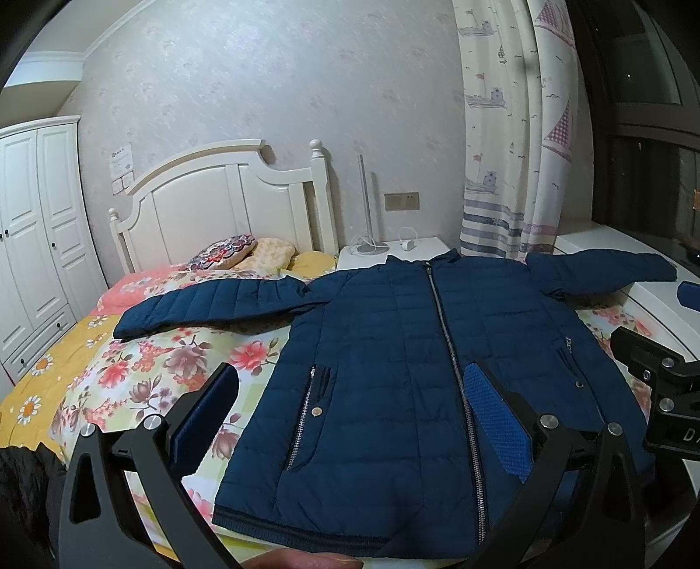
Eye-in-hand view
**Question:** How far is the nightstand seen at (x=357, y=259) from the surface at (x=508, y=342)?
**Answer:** roughly 92.1 cm

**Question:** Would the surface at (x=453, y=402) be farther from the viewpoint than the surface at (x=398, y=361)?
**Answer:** no

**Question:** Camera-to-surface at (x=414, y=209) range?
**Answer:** roughly 131.8 cm

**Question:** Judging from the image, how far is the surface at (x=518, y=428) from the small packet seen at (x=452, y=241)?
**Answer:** not visible

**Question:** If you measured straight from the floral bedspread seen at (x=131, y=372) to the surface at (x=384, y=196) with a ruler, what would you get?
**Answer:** roughly 126.3 cm

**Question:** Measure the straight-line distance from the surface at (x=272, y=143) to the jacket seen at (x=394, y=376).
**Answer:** roughly 128.8 cm

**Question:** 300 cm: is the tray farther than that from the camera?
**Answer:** no tray in this image

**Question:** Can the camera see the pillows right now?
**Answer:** yes

